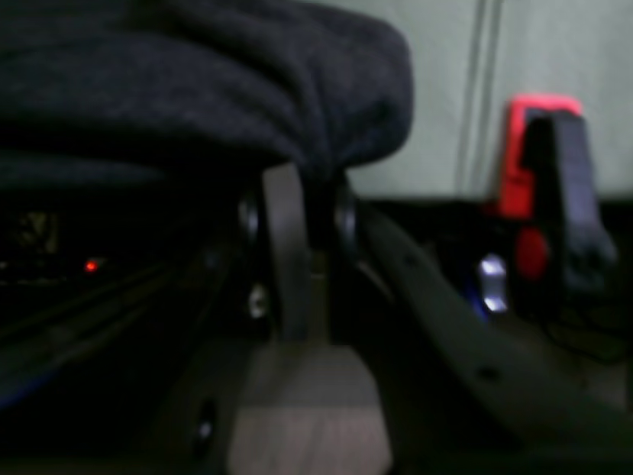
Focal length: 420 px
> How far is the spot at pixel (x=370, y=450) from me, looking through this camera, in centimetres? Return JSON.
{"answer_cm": 100.0}
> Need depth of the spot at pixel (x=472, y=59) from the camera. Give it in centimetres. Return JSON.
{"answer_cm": 19.0}
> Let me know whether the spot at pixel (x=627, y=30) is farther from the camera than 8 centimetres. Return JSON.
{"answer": true}
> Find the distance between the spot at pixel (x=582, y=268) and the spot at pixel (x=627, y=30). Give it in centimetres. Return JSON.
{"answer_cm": 11.8}
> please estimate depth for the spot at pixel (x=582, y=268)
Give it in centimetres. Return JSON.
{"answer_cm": 15.8}
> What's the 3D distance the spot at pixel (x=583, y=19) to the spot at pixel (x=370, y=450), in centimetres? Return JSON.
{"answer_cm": 101.2}
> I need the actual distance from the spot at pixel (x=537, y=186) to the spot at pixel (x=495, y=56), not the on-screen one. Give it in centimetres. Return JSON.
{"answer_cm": 6.3}
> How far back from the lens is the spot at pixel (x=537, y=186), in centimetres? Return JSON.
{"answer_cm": 18.0}
